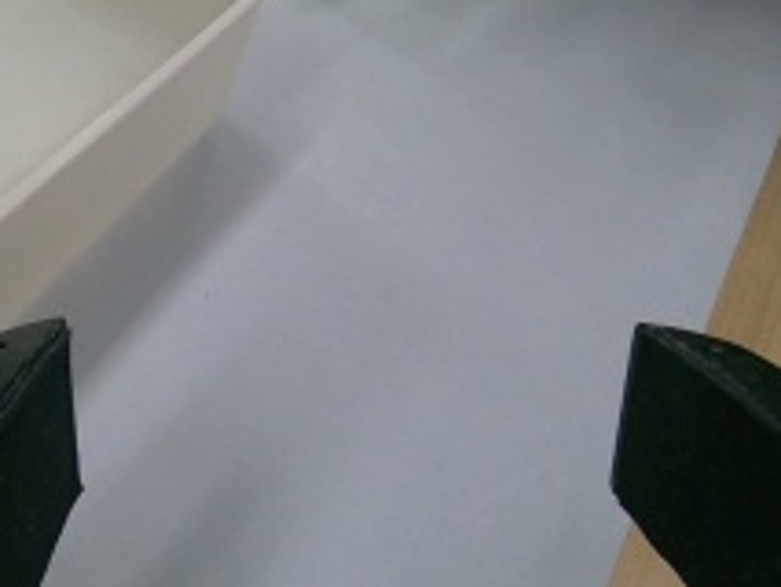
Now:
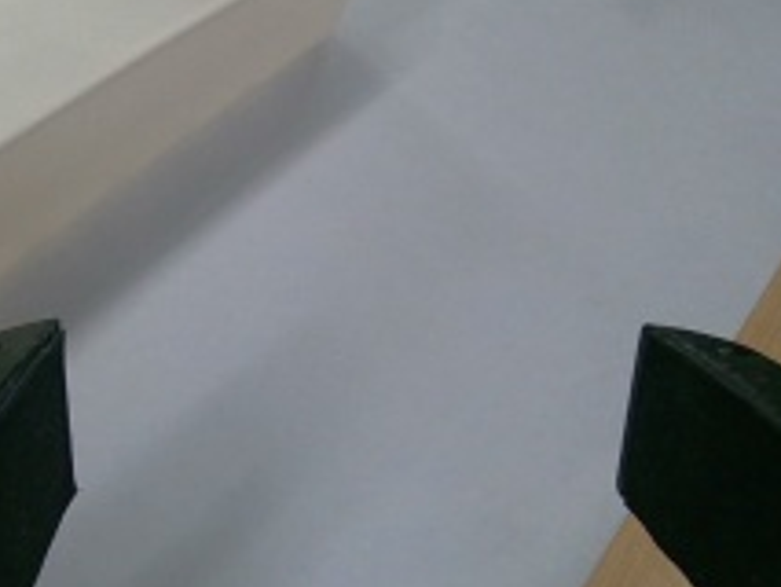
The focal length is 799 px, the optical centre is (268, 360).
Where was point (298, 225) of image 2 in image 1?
[199, 355]
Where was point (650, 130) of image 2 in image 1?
[564, 184]
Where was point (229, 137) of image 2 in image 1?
[112, 258]
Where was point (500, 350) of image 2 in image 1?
[433, 470]
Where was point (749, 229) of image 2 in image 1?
[675, 283]
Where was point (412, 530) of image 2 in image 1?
out of view
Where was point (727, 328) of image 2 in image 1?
hidden
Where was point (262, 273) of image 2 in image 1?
[163, 420]
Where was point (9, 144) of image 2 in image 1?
out of view
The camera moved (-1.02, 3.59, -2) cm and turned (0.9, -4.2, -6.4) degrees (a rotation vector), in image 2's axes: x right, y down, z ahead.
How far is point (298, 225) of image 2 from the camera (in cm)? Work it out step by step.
Match in image 1: (199, 355)
Lens distortion: small
With the camera's turn undone = (199, 355) rotated by (-0.9, 4.2, 6.4) degrees = (258, 363)
Shift in y = 363 - 225 = 138 px
Pixels from centre = 363 - 360 = 3 px
Depth = (focal length · move down - pixels from centre · move ahead) / shift = (799 · 3.59 - 3 · (-2)) / 138 = (2868.41 - (-6)) / 138 = 2874.41 / 138 = 20.8 cm
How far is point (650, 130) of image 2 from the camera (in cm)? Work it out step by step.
Match in image 1: (564, 184)
Lens distortion: small
With the camera's turn undone = (564, 184) rotated by (-0.9, 4.2, 6.4) degrees = (649, 230)
Shift in y = 230 - 130 = 100 px
Pixels from centre = 230 - 360 = -130 px
Depth = (focal length · move down - pixels from centre · move ahead) / shift = (799 · 3.59 - (-130) · (-2)) / 100 = (2868.41 - 260) / 100 = 2608.41 / 100 = 26.1 cm
